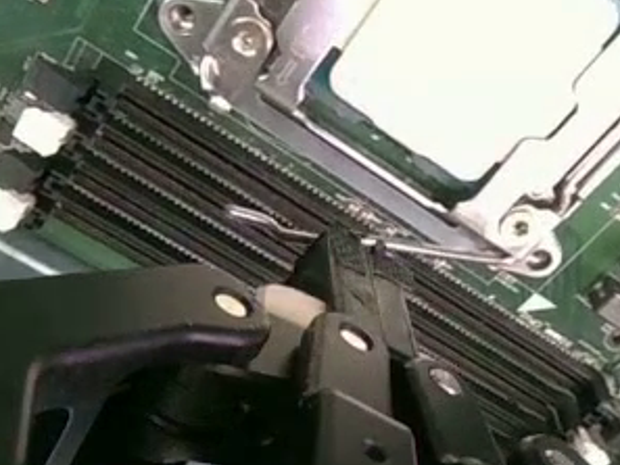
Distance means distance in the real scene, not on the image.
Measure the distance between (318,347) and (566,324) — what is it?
10.6cm

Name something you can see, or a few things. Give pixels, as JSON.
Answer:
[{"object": "thin wire locking lever", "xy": [451, 253]}]

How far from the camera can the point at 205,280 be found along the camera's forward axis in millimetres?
112

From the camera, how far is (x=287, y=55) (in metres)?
0.162

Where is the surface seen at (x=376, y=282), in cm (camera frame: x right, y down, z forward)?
(1.2, 0.9, 14.4)

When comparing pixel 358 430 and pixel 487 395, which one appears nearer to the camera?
pixel 358 430

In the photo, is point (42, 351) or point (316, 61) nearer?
point (42, 351)

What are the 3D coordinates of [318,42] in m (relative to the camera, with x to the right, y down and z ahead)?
(0.001, -0.035, 0.161)

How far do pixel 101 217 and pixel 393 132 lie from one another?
0.220 ft

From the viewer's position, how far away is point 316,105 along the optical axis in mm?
172

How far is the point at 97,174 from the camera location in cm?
17.9

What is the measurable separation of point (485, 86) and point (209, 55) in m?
0.053

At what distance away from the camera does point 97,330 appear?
0.091 m

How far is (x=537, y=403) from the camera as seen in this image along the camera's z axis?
0.678 feet

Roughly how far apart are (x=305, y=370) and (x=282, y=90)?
7.5 centimetres

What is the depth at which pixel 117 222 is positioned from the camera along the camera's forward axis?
0.185 m

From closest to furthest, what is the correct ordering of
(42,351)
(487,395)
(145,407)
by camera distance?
(42,351), (145,407), (487,395)

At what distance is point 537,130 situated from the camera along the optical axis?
0.555ft
